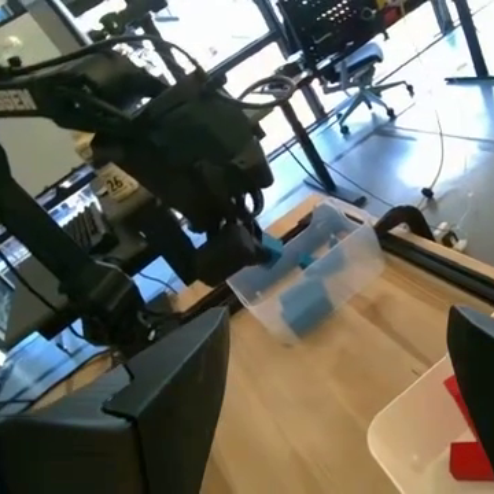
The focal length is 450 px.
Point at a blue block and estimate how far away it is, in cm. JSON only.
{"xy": [306, 303], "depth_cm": 58.0}
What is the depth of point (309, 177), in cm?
324.8
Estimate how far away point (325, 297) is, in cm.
58.8
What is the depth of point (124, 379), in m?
0.070
